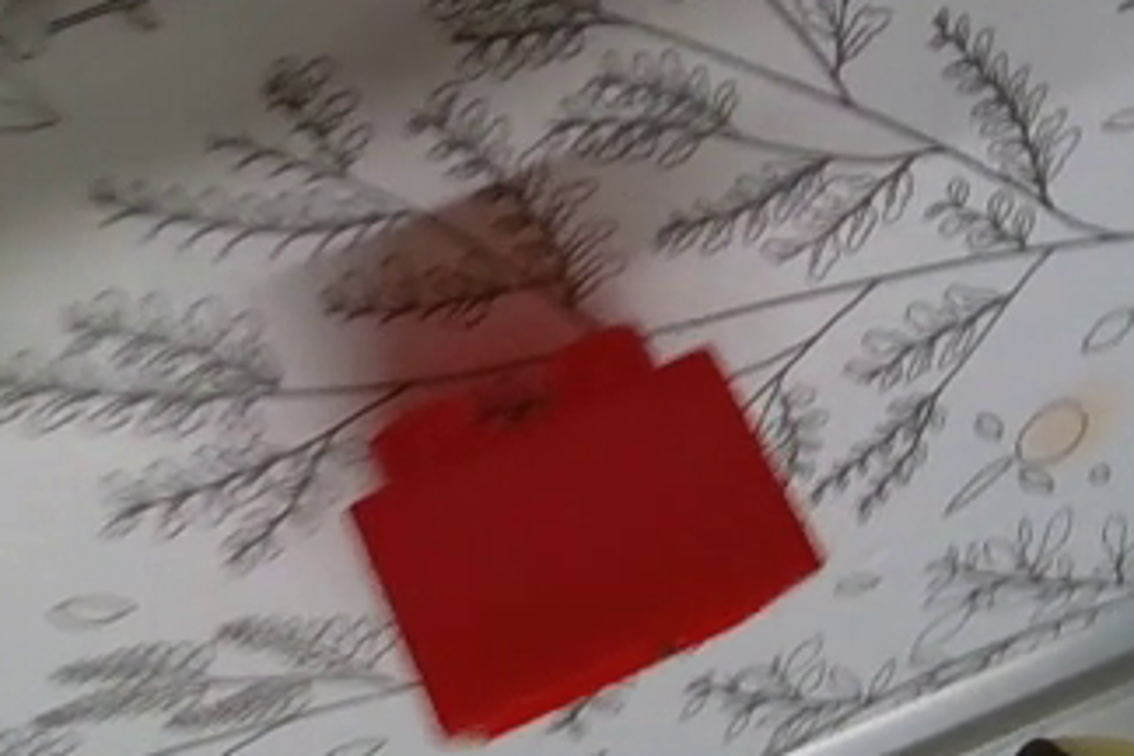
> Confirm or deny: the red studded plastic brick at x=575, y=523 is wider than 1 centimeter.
yes
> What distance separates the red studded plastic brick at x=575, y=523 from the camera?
roughly 10.2 centimeters
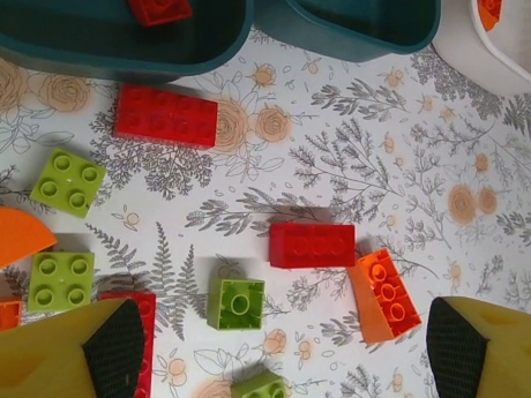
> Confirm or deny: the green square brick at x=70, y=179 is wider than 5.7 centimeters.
no
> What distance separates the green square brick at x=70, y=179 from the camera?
roughly 25.6 centimeters
